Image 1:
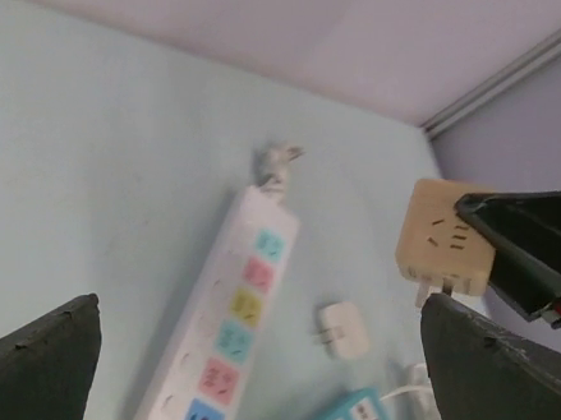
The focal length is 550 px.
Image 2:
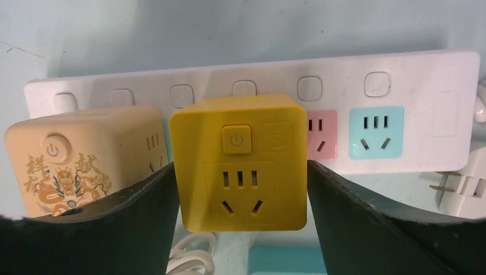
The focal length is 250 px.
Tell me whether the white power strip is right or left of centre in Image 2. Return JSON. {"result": "right"}
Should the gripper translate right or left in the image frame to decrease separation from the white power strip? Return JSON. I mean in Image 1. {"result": "left"}
